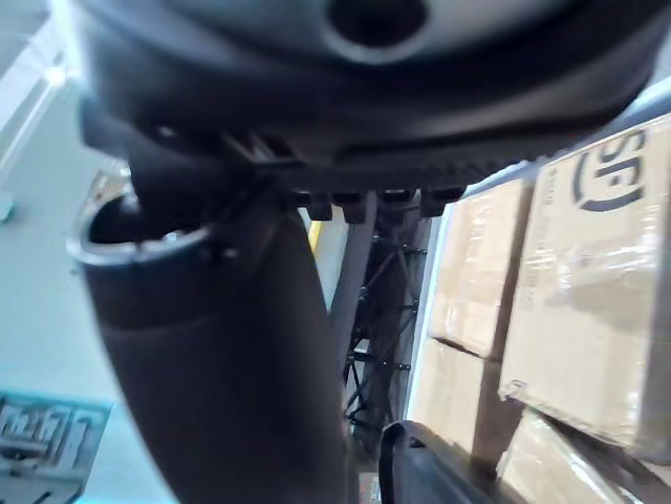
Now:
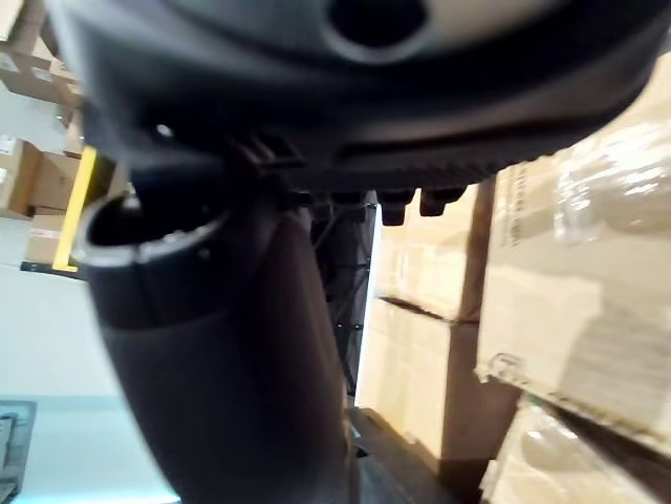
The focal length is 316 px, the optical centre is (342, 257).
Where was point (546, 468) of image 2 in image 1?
[538, 454]
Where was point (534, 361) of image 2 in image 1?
[534, 385]
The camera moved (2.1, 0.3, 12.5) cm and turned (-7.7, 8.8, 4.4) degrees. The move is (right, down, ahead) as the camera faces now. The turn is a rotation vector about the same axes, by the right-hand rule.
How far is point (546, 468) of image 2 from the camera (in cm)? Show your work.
In image 1: (538, 454)
Lens distortion: small
Without the rotation = (538, 454) rotated by (7.7, -8.8, -4.4) degrees = (477, 376)
Disparity in y = 376 - 468 = -92 px
Pixels from centre = 376 - 257 = 119 px
Depth = (focal length * move down - pixels from centre * move ahead) / disparity = (316 * 0.3 - 119 * 12.5) / (-92) = (94.8 - 1487.5) / (-92) = -1392.7 / (-92) = 15.1 cm
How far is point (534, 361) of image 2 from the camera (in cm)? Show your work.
In image 1: (534, 385)
Lens distortion: small
Without the rotation = (534, 385) rotated by (7.7, -8.8, -4.4) degrees = (473, 319)
Disparity in x = 473 - 534 = -61 px
Pixels from centre = 473 - 342 = 131 px
Depth = (focal length * move right - pixels from centre * move ahead) / disparity = (316 * 2.1 - 131 * 12.5) / (-61) = (663.6 - 1637.5) / (-61) = -973.9 / (-61) = 16.0 cm
